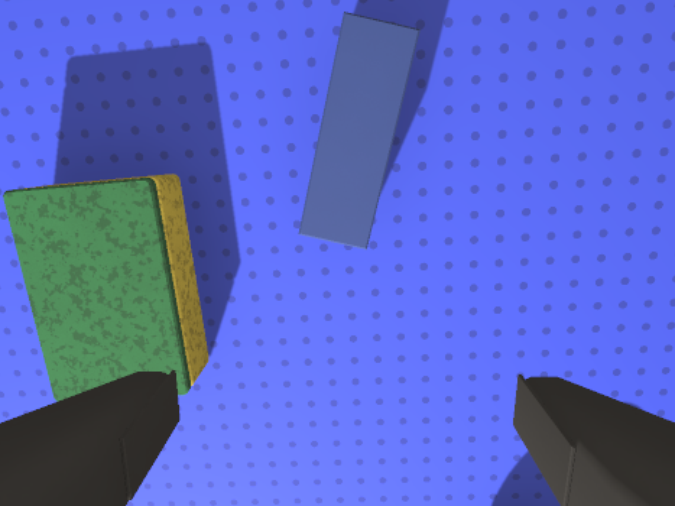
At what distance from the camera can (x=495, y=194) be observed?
0.24 metres

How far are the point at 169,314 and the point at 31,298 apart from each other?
0.220 feet

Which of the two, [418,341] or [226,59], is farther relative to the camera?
[418,341]

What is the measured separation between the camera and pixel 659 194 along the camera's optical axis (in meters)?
0.24

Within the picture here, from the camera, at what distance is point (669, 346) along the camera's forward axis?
0.26m

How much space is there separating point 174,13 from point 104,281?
0.437ft

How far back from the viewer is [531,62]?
227 millimetres

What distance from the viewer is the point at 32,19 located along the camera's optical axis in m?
0.23

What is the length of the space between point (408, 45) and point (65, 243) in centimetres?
17.5

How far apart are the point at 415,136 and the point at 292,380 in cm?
15.1

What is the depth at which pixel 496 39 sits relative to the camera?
0.738 ft

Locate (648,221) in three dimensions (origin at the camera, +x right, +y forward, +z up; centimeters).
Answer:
(16.0, 24.2, 1.6)

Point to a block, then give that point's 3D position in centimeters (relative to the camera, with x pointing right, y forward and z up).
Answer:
(357, 129), at (0.8, 19.4, 5.1)

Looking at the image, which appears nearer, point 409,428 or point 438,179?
point 438,179

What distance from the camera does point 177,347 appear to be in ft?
0.73

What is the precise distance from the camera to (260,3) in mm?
224

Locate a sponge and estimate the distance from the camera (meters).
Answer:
[110, 279], 0.217 meters

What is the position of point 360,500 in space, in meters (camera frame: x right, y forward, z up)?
(0.014, 0.284, -0.153)
